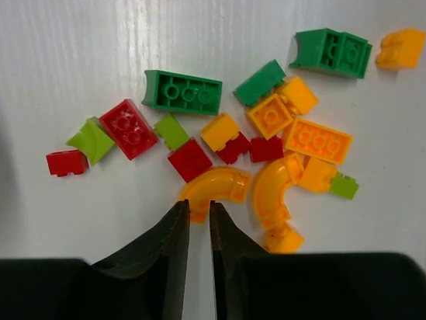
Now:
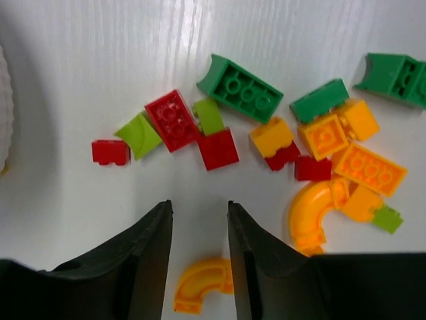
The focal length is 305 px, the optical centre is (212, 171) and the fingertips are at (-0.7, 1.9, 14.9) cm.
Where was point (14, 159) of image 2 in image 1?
out of view
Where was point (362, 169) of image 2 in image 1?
[311, 142]
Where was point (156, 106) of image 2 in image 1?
[110, 118]
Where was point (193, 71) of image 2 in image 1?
[136, 73]
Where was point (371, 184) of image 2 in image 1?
[322, 155]
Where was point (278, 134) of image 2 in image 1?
[225, 127]
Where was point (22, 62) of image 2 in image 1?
out of view
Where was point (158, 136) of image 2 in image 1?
[115, 143]
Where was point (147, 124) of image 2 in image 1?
[99, 130]
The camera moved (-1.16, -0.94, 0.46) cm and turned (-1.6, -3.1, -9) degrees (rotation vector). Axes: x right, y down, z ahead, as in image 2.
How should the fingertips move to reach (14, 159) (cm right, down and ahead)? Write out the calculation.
In image 1: out of view, so can't triangulate
Estimated depth ≈ 14.8 cm
Right of the camera = (x - centre x) * depth / focal length = (14 - 212) * 14.8 / 305 = -9.6 cm
Down from the camera = (y - centre y) * depth / focal length = (159 - 171) * 14.8 / 305 = -0.6 cm
From the fingertips = (right, down, depth) - fingertips = (-9.6, -0.6, 14.8) - (-0.7, 1.9, 14.9) = (-8.9, -2.5, -0.1) cm
If I closed now, would that point be between the fingertips? no
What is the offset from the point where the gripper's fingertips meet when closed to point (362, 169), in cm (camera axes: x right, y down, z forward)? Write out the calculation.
In image 1: (311, 142)
Lens distortion: small
With the camera's turn undone = (311, 142) rotated by (1.6, 3.1, 9) degrees = (334, 150)
Parallax in x = 334 - 362 = -28 px
Pixels from centre = 334 - 212 = 122 px
Depth = (focal length * move right - pixels from centre * move ahead) / parallax = (305 * (-1.16) - 122 * 0.46) / (-28) = (-353.8 - 56.12) / (-28) = -409.92 / (-28) = 14.6 cm
Right of the camera = (x - centre x) * depth / focal length = (362 - 212) * 14.6 / 305 = 7.2 cm
Down from the camera = (y - centre y) * depth / focal length = (169 - 171) * 14.6 / 305 = -0.1 cm
From the fingertips = (right, down, depth) - fingertips = (7.2, -0.1, 14.6) - (-0.7, 1.9, 14.9) = (7.9, -2.0, -0.3) cm
If I closed now, would that point be between the fingertips? no
